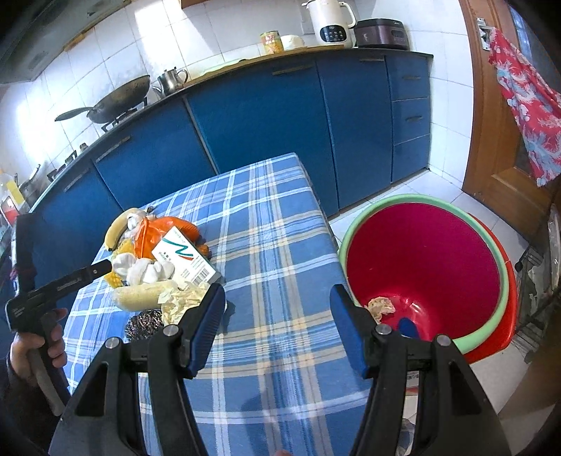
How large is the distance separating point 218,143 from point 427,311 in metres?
0.751

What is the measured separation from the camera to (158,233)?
26.3cm

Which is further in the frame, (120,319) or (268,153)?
(268,153)

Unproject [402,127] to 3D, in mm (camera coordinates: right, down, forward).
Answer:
(637, -541, 885)

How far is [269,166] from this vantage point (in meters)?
0.453

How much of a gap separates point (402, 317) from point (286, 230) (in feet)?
1.021

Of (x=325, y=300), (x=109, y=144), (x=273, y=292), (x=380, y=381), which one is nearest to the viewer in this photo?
(x=380, y=381)

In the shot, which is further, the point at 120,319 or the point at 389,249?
the point at 389,249

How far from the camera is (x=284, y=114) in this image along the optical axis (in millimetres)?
673

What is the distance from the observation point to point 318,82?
0.634 metres

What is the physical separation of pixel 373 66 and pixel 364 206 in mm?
713

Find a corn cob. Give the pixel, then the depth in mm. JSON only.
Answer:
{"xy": [140, 297], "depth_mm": 194}

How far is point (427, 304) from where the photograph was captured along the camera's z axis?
0.356 metres

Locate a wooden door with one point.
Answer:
(497, 105)

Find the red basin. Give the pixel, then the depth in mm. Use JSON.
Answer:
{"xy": [420, 266], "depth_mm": 341}

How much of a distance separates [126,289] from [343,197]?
3.201 ft

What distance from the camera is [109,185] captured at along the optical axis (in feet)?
1.839

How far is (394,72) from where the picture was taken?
0.681m

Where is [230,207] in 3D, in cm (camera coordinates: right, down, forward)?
(-8.5, -4.4, 36.6)

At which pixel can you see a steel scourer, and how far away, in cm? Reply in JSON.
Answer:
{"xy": [143, 325], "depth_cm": 18.9}

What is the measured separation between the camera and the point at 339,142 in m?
0.818
